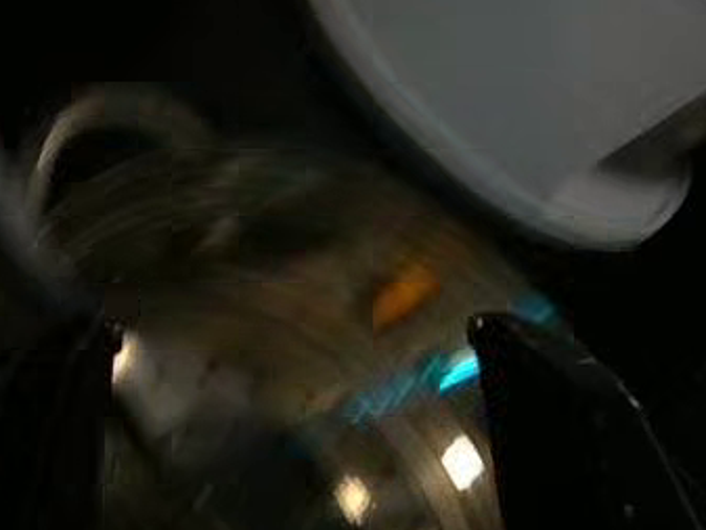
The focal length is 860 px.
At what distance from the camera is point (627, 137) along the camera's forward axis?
0.972 feet

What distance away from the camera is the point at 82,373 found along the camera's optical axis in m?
0.09

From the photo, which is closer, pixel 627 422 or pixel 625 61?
pixel 627 422

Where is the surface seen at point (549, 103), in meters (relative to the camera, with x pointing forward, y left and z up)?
(0.293, -0.065, 0.054)

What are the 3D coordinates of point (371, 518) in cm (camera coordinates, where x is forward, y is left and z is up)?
(21.7, -0.4, -6.3)

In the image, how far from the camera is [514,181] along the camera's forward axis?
1.028 ft

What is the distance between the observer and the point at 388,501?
0.717 feet

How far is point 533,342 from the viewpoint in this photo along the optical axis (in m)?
0.10

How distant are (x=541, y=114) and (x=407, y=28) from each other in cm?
5.5

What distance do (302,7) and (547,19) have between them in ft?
0.30

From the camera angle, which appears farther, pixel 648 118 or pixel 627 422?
pixel 648 118

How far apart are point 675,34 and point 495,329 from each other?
19.6 centimetres

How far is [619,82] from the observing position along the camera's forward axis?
0.925 feet

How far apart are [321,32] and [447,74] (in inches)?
1.94

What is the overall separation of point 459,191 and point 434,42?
0.178 feet

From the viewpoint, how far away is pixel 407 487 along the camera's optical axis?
220 mm

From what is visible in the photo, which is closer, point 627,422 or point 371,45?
point 627,422

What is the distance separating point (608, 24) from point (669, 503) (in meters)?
0.22

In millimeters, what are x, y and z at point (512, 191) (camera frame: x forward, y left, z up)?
(313, -56, 27)

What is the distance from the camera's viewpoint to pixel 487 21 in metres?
0.29

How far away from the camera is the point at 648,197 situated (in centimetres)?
35.3
